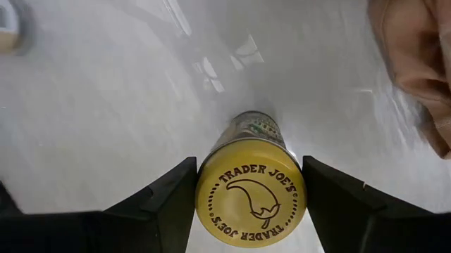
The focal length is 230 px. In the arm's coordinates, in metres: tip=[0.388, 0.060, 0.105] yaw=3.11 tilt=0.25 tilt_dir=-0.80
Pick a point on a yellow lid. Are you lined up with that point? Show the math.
Yellow lid: at (251, 200)
Where the gripper would land: (252, 165)
Gap right in the image ≈ 0.001 m
Gap up in the image ≈ -0.009 m
Image right, in the arm's axes = (cos(yaw), sin(yaw)) = (cos(3.11), sin(3.11)) = (-1.000, 0.032)
Image up, in the arm's axes = (-sin(yaw), cos(yaw)) = (-0.032, -1.000)
Move = gap right × image right + gap up × image up = 0.001 × (-1.000, 0.032) + (-0.009) × (-0.032, -1.000) = (-0.001, 0.009) m
Goal = tip + move = (0.388, 0.060) + (-0.001, 0.009) = (0.387, 0.069) m
Distance to move = √((-0.001)² + 0.009²) = 0.009 m
Lined up (within 0.02 m)? 0.009 < 0.02, so yes
